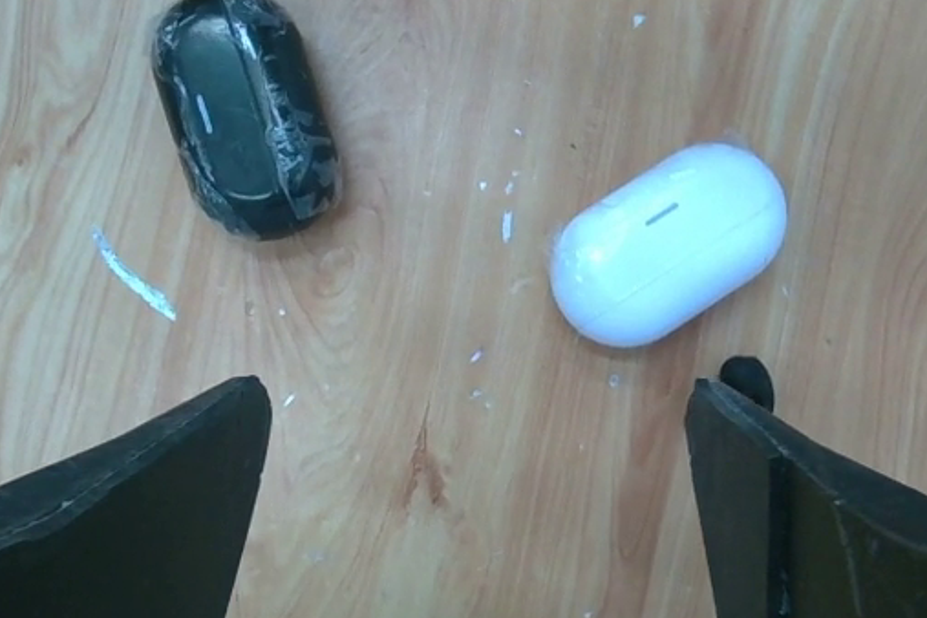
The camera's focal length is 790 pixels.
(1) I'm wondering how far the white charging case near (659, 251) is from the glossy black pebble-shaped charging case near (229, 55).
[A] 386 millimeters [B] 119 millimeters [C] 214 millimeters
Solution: B
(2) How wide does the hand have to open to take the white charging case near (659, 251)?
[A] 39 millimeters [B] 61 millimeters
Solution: A
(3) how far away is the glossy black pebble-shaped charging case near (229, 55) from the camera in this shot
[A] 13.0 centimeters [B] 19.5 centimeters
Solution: B
